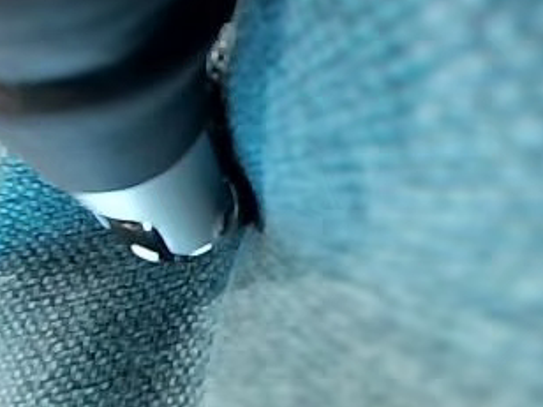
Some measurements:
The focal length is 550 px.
The distance from the camera to the spot at pixel <9, 330> comes out to 109 millimeters.
Seen from the camera, the spot at pixel <413, 406> lies at a depth of 76 millimeters.
Along the camera's viewing axis, the spot at pixel <385, 177> is 74 millimeters out.
The vector from the spot at pixel <330, 53> to the spot at pixel <64, 238> has a length of 66 millimeters.
The spot at pixel <64, 238> sits 109 millimeters from the camera.
The distance from the camera to the spot at pixel <378, 184> is 76 millimeters.
The image puts the spot at pixel <369, 154> at a depth of 75 millimeters.
Along the camera's viewing axis, the spot at pixel <330, 53> is 76 millimeters out.
